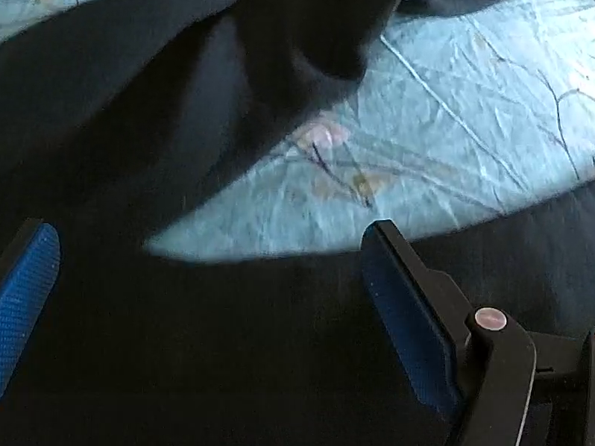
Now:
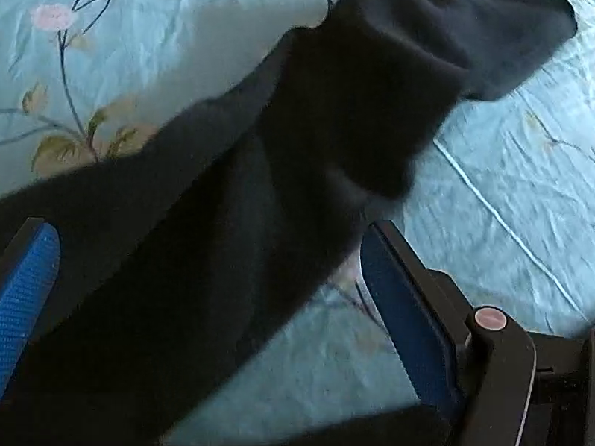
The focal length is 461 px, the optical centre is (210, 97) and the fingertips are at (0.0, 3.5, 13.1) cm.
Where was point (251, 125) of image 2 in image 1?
[225, 8]
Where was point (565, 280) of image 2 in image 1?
[512, 163]
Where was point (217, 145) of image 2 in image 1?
[193, 13]
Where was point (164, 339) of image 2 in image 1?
[140, 165]
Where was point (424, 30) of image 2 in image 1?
out of view
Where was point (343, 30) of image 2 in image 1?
out of view
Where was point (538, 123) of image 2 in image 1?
[486, 44]
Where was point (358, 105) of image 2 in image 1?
[319, 7]
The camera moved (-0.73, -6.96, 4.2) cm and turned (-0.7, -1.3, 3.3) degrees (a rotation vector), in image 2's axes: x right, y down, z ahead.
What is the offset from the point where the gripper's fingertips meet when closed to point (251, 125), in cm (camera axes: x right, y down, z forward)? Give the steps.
Match in image 1: (225, 8)
Lens distortion: small
With the camera's turn undone = (225, 8) rotated by (0.7, 1.3, -3.3) degrees = (230, 1)
Parallax in y = 1 - 125 = -124 px
Pixels from centre = 1 - 97 = -96 px
Depth = (focal length * move down - pixels from centre * move ahead) / parallax = (461 * (-6.96) - (-96) * 4.2) / (-124) = (-3208.56 - (-403.2)) / (-124) = -2805.36 / (-124) = 22.6 cm
Right of the camera = (x - centre x) * depth / focal length = (251 - 210) * 22.6 / 461 = 2.0 cm
Down from the camera = (y - centre y) * depth / focal length = (125 - 97) * 22.6 / 461 = 1.4 cm
Offset = (right, down, depth) - fingertips = (2.0, 1.4, 22.6) - (0.0, 3.5, 13.1) = (2.0, -2.1, 9.5) cm
Would closing now pinch that exact spot? no
